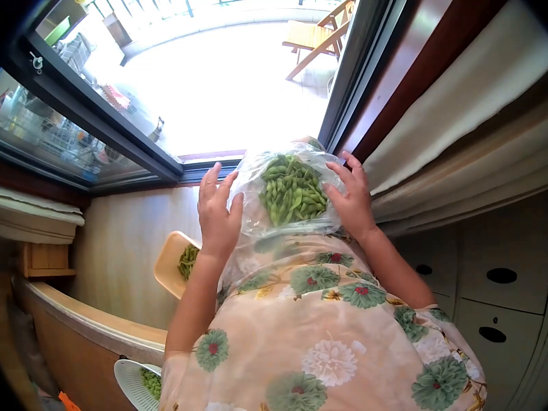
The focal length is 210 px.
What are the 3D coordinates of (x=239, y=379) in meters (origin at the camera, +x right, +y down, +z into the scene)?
(-0.039, 0.178, 0.159)

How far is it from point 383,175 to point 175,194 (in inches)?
36.89

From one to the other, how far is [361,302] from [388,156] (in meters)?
0.330

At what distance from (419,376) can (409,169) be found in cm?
36.2

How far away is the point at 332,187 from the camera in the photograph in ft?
1.211

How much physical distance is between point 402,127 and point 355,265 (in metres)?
0.268

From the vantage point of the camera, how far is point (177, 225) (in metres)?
0.969

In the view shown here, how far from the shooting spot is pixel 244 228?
1.266 ft

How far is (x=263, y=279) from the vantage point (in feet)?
0.998

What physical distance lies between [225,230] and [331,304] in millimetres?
197

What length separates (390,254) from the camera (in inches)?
12.05

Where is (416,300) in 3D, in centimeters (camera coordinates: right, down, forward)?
(25.0, 16.4, 27.8)

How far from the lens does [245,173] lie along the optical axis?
1.419ft

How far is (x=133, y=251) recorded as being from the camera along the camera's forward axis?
926 millimetres

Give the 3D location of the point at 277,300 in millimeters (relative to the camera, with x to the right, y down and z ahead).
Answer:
(4, 115, 239)

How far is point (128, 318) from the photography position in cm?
84.0

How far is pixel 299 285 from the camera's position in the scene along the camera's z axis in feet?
0.926

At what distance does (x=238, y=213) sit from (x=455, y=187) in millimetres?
393
